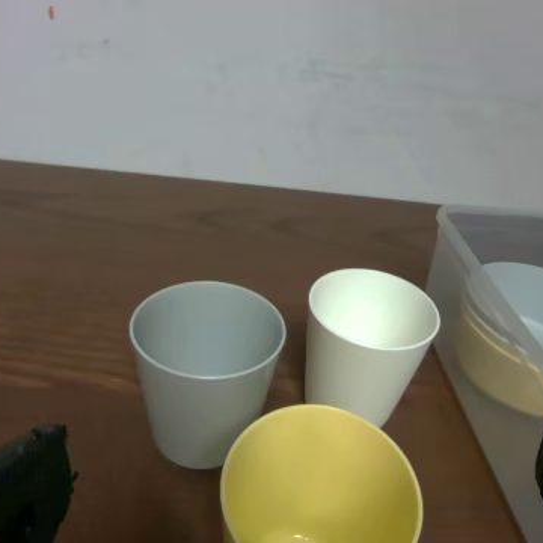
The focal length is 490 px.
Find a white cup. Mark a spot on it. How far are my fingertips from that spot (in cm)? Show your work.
Where the fingertips would meet: pixel (290, 446), depth ≈ 9.5 cm
White cup: pixel (373, 314), depth ≈ 32.1 cm
Ahead = object depth - fingertip depth = 32.1 - 9.5 = 22.6 cm
Right of the fingertips ≈ 5.2 cm
Down from the fingertips ≈ -0.6 cm
Straight-line distance = √(ahead² + right² + down²) = √(22.6² + 5.2² + (-0.6)²) = 23.2 cm
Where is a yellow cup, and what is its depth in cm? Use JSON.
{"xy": [319, 483], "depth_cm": 22.6}
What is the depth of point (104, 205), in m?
0.514
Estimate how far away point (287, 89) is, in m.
0.541
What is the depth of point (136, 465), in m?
0.271
